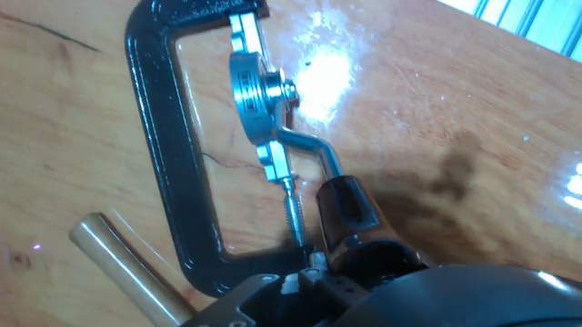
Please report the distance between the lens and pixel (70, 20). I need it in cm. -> Around 39.9 centimetres.
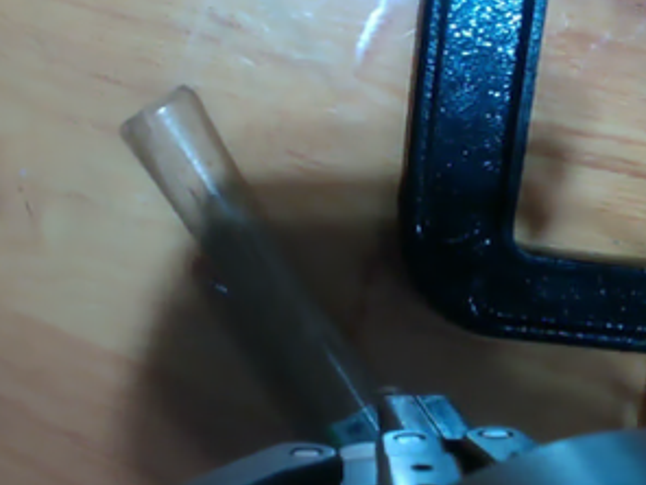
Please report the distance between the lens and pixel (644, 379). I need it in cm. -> Around 44.3 centimetres.
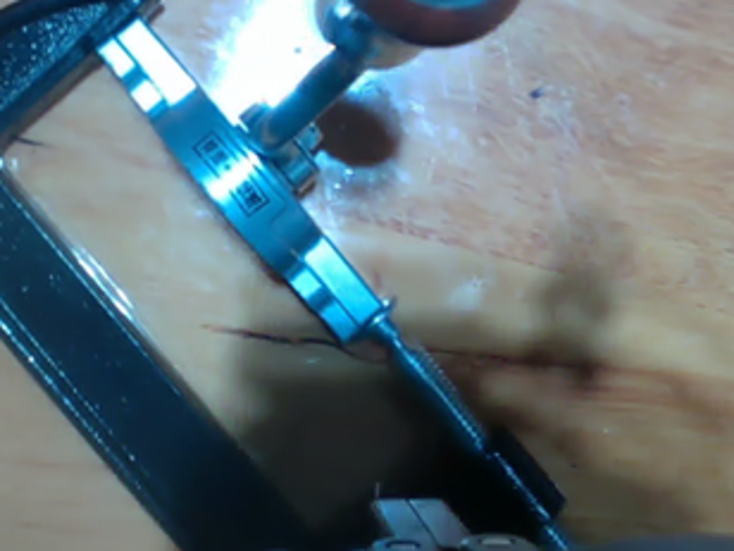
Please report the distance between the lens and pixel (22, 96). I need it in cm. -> Around 41.8 centimetres.
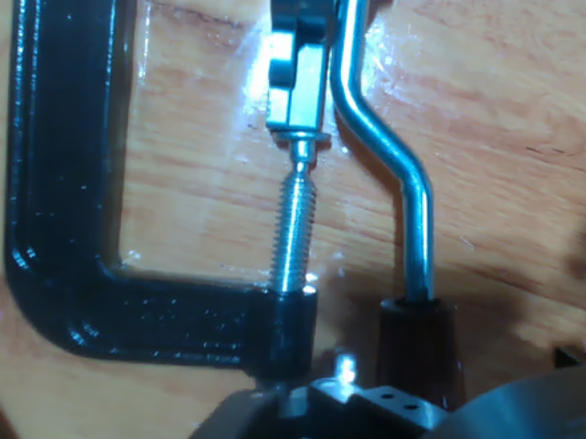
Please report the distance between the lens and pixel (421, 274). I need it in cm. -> Around 22.1 centimetres.
